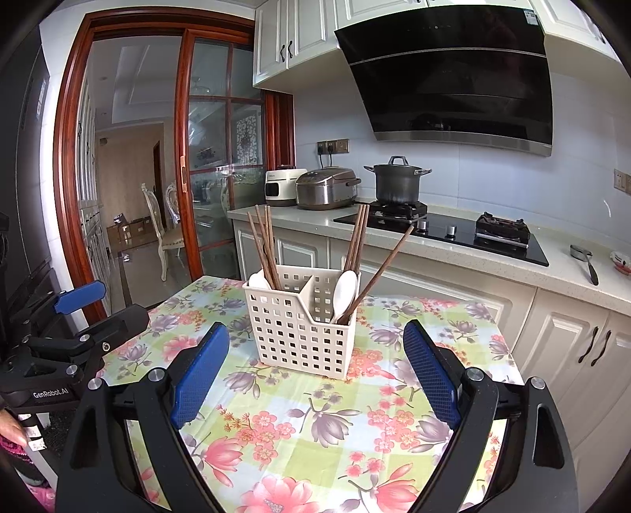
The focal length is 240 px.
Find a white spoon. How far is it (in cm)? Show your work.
Position in the image: (347, 282)
Endpoints: (339, 316), (349, 270)
Size in pixels = √((349 - 339)² + (316 - 270)²) = 47 px
Physical size ≈ 6.4 cm
Distance from the camera = focal length × physical size / size in pixels = 240 × 6.4 / 47 = 32.7 cm
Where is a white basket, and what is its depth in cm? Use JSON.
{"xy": [294, 334], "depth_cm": 32.2}
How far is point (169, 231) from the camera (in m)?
2.618
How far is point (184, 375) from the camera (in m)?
0.073
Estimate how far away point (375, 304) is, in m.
0.541
